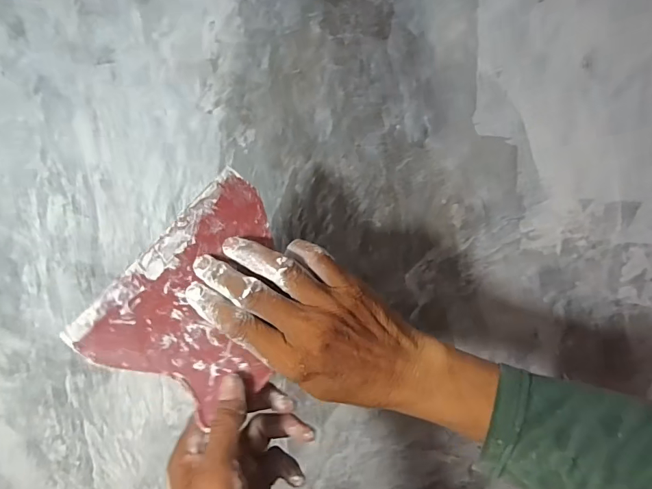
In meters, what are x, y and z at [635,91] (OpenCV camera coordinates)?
(0.334, -0.165, 0.451)

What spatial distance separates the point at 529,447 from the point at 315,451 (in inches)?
13.97

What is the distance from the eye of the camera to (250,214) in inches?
12.89

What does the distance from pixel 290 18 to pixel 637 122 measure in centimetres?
38.9

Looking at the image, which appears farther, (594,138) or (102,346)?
(594,138)

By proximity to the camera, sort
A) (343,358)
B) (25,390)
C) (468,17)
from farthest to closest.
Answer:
(25,390)
(468,17)
(343,358)

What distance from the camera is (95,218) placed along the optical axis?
0.485 meters

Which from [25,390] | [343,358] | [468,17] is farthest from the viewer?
[25,390]

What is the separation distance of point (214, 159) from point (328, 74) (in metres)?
0.155

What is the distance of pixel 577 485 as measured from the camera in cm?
27.6

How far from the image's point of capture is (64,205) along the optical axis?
48.0 cm

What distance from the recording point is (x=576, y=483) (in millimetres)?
275

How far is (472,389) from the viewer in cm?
28.6

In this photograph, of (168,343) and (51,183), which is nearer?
(168,343)

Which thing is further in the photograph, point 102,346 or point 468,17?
point 468,17

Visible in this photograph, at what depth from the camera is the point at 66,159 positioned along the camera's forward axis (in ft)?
1.525

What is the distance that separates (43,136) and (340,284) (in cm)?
38.8

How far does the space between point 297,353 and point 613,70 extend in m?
0.450

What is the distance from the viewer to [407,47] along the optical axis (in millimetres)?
438

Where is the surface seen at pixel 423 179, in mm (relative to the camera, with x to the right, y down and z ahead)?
(111, -74, 477)

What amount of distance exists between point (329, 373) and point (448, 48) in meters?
0.356

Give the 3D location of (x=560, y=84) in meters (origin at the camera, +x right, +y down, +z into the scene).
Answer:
(0.254, -0.173, 0.453)

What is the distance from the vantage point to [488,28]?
436 millimetres
